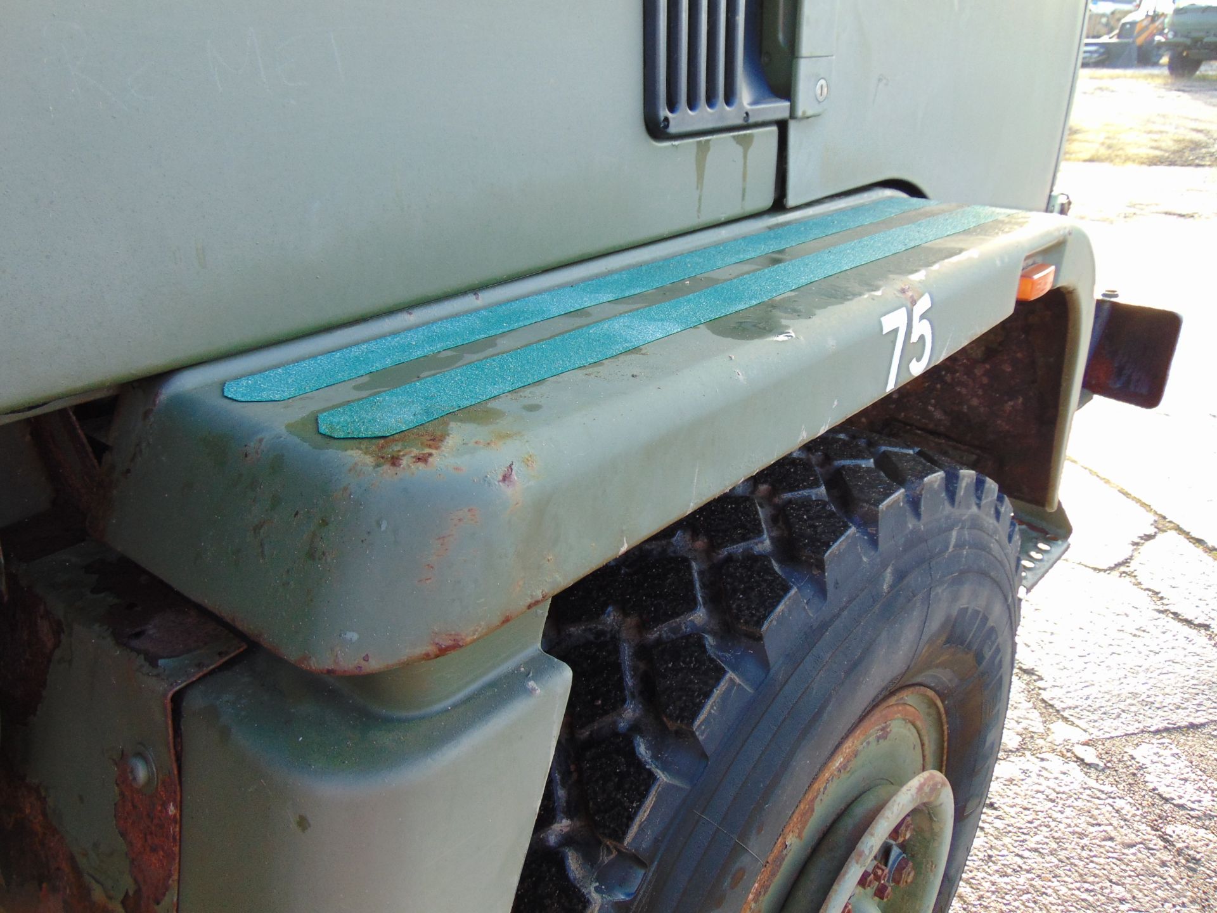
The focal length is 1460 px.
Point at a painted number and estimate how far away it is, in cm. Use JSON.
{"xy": [918, 334], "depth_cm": 133.7}
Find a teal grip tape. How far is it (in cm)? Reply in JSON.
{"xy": [540, 304], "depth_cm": 125.3}
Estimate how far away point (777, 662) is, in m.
1.254
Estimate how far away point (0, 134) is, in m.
0.950
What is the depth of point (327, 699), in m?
1.021
